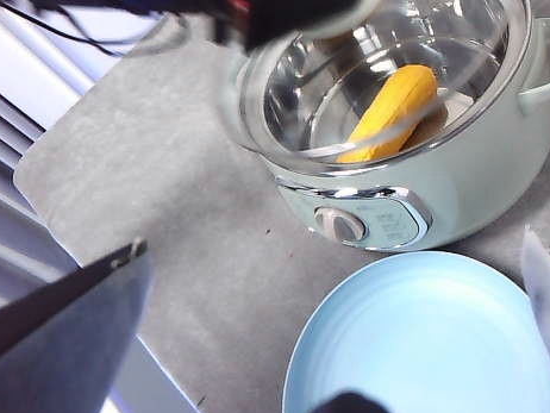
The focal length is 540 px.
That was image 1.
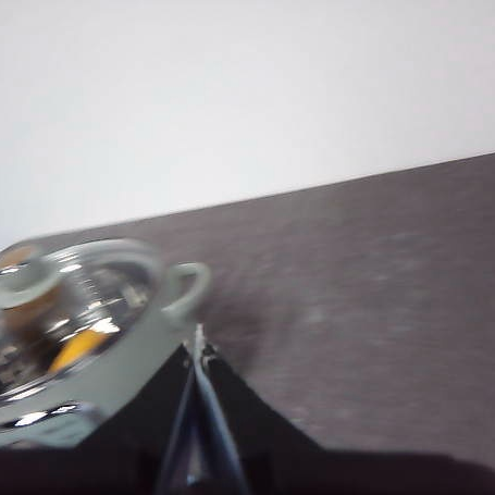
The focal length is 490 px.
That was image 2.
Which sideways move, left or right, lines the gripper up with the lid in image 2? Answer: Left.
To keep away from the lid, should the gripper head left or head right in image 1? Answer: Left.
